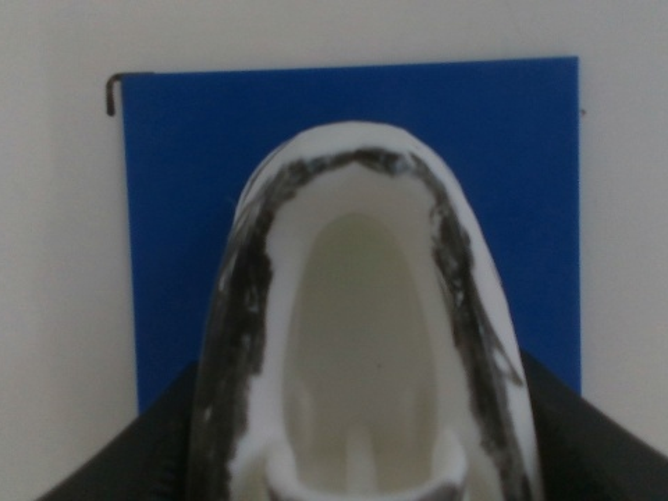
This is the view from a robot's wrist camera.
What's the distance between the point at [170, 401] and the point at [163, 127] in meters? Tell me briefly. About 0.076 meters.
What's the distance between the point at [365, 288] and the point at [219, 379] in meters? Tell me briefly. About 0.041 meters.
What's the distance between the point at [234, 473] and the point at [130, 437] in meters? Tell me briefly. About 0.016 meters.
